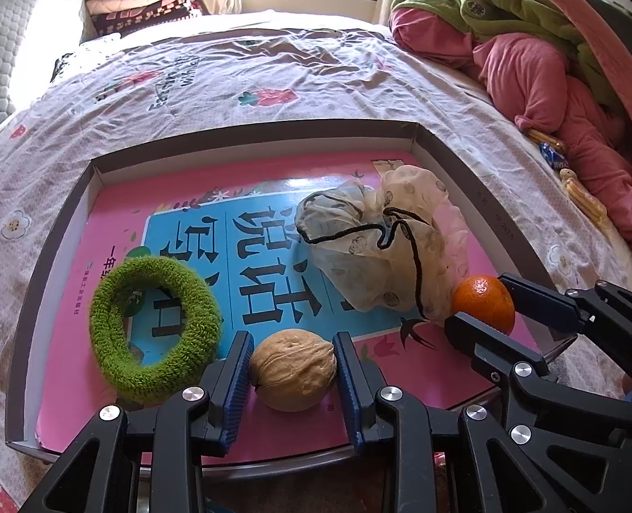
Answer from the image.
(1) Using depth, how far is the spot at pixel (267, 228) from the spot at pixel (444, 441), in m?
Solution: 0.148 m
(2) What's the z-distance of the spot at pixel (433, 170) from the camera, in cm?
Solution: 22.7 cm
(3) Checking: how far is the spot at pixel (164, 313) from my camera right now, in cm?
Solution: 13.3 cm
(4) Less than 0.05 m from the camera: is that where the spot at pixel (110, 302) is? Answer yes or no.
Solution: no
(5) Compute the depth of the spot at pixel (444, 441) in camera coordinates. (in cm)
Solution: 6.1 cm
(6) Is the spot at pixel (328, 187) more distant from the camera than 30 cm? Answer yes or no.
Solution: no
